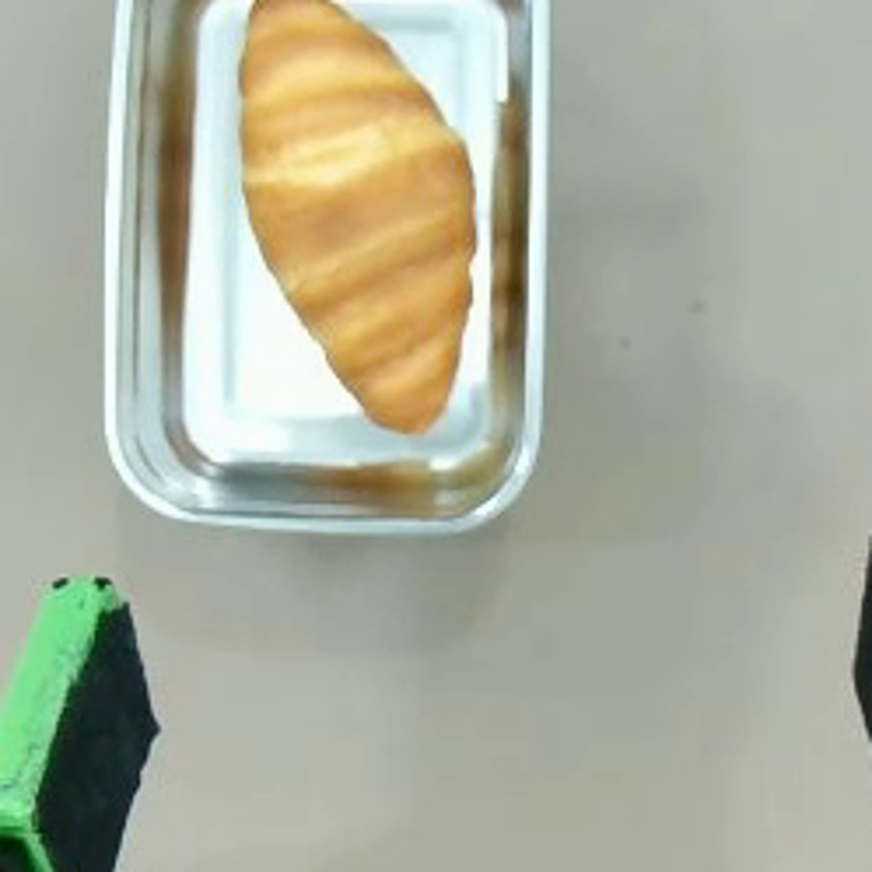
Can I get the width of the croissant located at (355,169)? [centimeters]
6.7 cm

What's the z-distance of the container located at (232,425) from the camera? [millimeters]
416 mm

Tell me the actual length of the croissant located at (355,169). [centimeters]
11.8 cm

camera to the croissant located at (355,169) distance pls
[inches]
14.4 in

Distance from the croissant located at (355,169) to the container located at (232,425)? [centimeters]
10.5 cm

